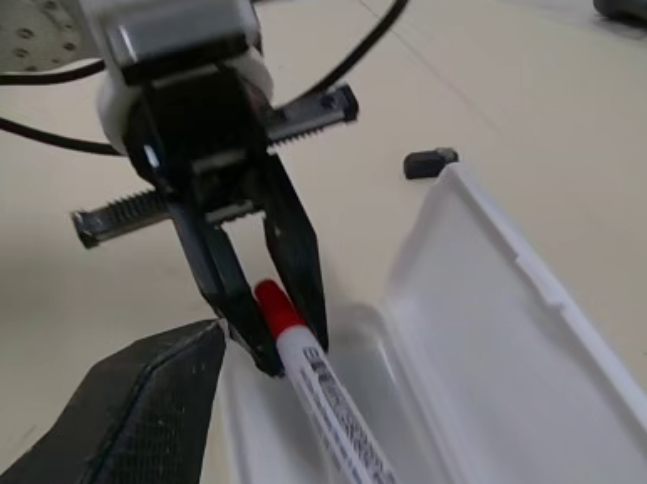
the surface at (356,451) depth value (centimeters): 20.1
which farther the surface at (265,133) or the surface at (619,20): surface at (619,20)
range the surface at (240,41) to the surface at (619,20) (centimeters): 66.4
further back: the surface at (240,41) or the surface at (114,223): surface at (114,223)
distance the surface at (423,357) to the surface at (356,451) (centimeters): 11.6
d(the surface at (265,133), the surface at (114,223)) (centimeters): 6.7
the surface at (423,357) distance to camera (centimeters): 31.0
